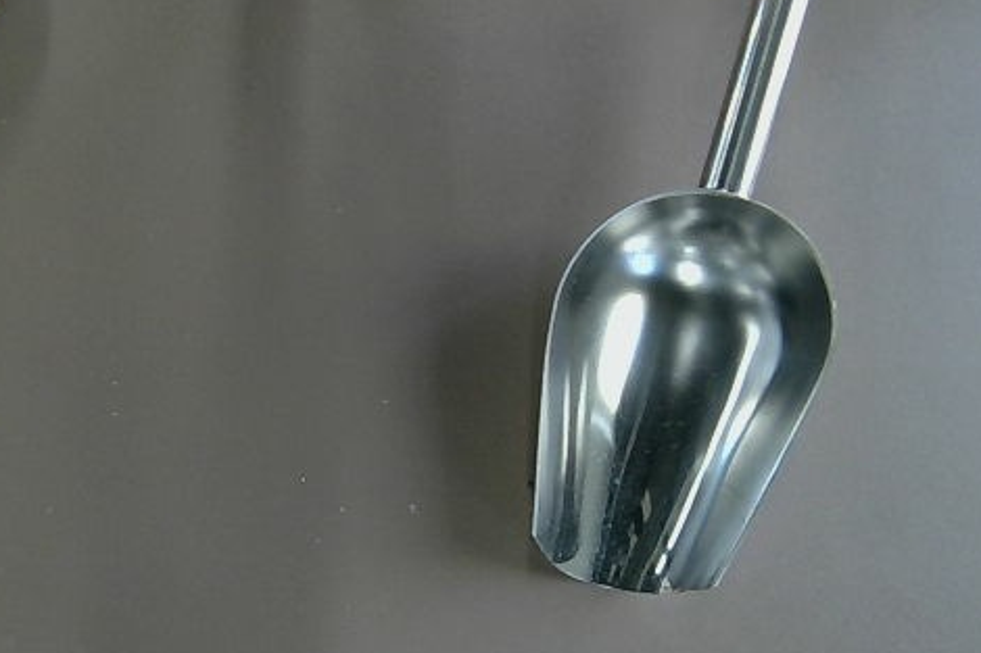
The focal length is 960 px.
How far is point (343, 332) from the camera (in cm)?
37.3
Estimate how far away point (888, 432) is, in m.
0.366
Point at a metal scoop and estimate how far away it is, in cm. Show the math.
Pixel: (691, 322)
Edges: (610, 220), (831, 308)
Size in pixels = √((831 − 610)² + (308 − 220)²) = 238 px
True size ≈ 8.0 cm
Depth = focal length × true size / size in pixels = 960 × 8.0 / 238 = 32.3 cm
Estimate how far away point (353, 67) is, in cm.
38.2
